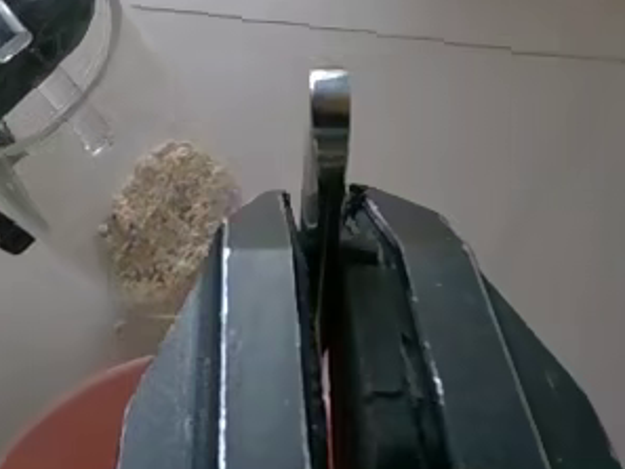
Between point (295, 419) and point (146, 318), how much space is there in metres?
0.24

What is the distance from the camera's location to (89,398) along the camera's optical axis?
22.3 cm

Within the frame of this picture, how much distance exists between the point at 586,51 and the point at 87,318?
196 millimetres

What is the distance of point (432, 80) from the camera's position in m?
0.30

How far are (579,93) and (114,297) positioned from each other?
0.563 feet

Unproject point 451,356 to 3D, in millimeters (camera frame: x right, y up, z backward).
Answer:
(11, -9, -68)

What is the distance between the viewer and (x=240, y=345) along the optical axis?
0.223 ft

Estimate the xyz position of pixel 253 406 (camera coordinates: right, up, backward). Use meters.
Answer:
(-0.004, -0.013, -0.063)

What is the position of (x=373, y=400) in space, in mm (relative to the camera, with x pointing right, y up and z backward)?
(4, -13, -67)

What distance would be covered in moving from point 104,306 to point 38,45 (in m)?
0.10

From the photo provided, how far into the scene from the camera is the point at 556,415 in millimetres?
66

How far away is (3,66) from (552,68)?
0.18 m

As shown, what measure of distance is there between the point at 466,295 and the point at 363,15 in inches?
10.88

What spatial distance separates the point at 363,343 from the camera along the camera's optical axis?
7.1 cm

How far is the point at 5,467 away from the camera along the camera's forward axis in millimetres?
218

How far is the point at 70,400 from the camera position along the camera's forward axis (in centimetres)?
22.1

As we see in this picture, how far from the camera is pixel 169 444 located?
6.3 cm

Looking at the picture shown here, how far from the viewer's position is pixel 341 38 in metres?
0.33
